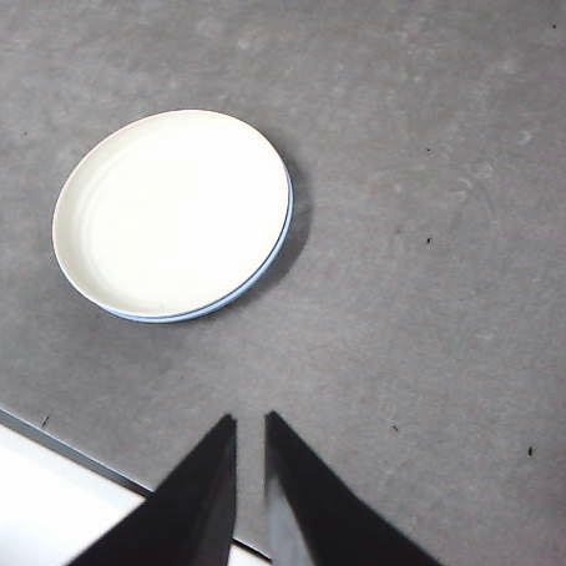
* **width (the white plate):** 7.8 in
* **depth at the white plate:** 19.2 in
